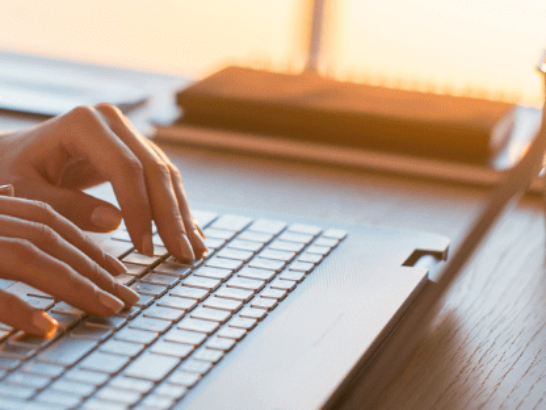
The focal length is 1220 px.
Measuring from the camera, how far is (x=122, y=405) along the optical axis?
1.88 ft

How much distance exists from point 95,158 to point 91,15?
11.7 ft

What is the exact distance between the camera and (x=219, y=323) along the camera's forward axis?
70cm

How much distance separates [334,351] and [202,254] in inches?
6.9

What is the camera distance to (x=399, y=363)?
75 cm

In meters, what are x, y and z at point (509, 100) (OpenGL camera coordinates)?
(0.25, 0.11, -1.34)

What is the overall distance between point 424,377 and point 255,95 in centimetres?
57

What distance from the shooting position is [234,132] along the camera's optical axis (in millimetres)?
1233

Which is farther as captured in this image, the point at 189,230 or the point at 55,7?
the point at 55,7

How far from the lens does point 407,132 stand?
1210 millimetres

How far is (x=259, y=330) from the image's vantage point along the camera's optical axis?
701 millimetres

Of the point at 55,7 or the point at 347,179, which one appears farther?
the point at 55,7

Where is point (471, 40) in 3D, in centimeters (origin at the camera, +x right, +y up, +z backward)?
(63, 53, -405)

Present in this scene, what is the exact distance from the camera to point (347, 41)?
13.2 feet

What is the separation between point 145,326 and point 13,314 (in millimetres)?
79

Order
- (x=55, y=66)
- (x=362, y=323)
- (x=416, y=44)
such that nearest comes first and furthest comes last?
(x=362, y=323), (x=55, y=66), (x=416, y=44)

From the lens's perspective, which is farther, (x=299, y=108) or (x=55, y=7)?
(x=55, y=7)

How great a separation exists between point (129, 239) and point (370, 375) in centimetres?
22

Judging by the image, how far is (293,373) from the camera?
641 mm

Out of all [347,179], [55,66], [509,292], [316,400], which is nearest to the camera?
[316,400]

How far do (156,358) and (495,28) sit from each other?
3503 millimetres

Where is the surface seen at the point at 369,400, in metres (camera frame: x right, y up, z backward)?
(0.05, -0.11, -0.69)

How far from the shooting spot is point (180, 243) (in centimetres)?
82
